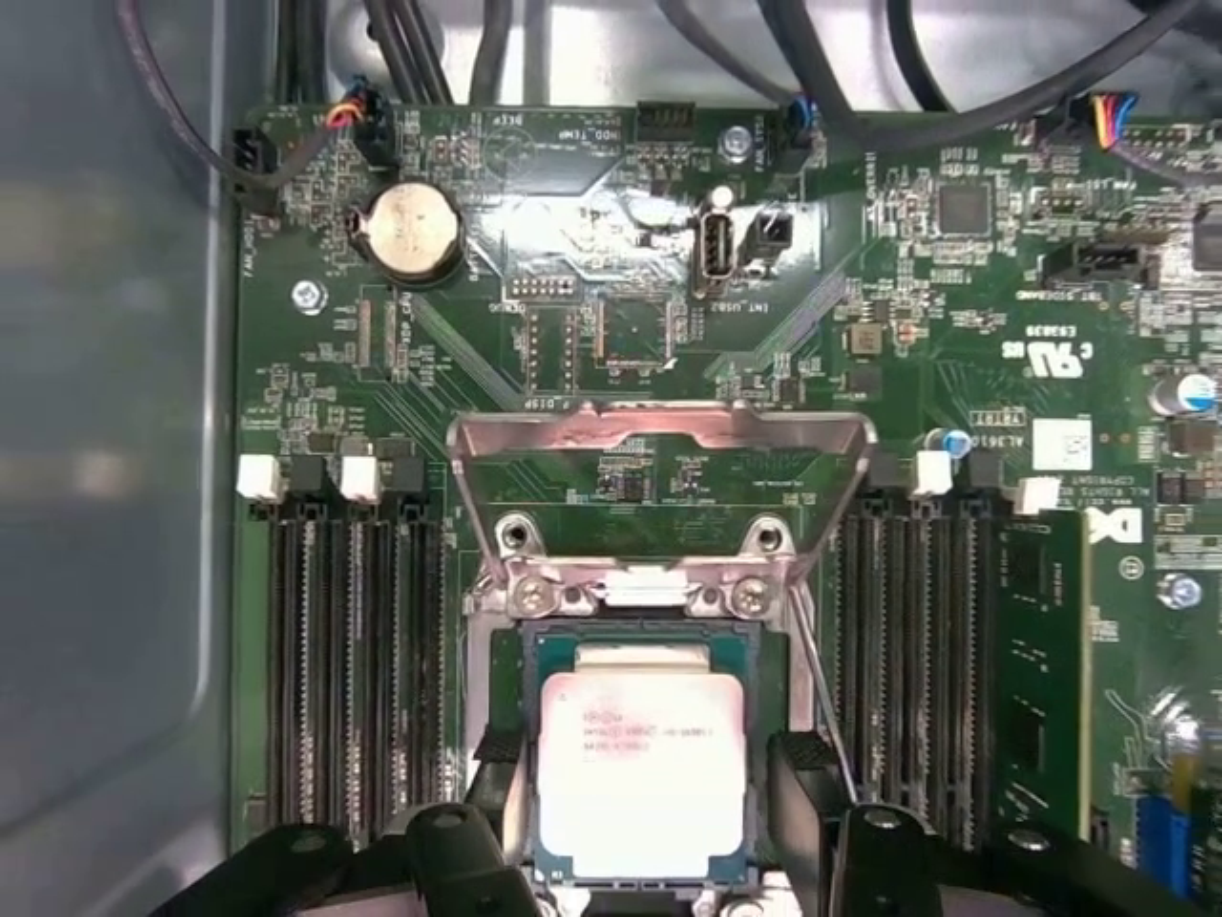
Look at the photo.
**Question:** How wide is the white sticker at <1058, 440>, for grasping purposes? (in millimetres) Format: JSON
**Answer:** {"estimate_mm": 14}

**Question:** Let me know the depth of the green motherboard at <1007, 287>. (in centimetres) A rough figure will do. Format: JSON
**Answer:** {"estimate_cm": 17}

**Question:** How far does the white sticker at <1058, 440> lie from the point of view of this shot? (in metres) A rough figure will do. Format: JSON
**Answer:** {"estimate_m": 0.17}

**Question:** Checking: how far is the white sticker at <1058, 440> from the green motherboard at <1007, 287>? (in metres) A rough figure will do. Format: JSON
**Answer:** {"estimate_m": 0.04}

